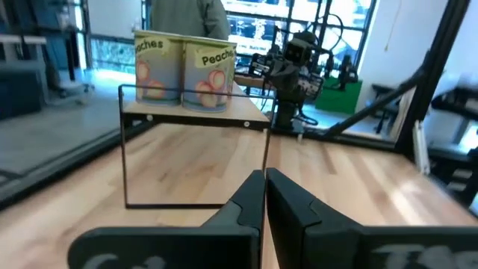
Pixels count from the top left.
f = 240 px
Q: The can at <158, 45> — how wide is it in reality? Answer in millimeters. No need to be exact. Tell me briefly.
A: The real-world width of the can at <158, 45> is close to 61 millimetres.
Q: What's your best estimate of how long the can at <158, 45> is? Answer in millimeters. No need to be exact. Tell me briefly.
A: Measured end to end, the can at <158, 45> is approximately 95 millimetres.
Q: Depth to the can at <158, 45>, please. Answer in millimeters. No need to be exact. Tell me briefly.
A: In camera coordinates, the can at <158, 45> has a depth of 317 millimetres.
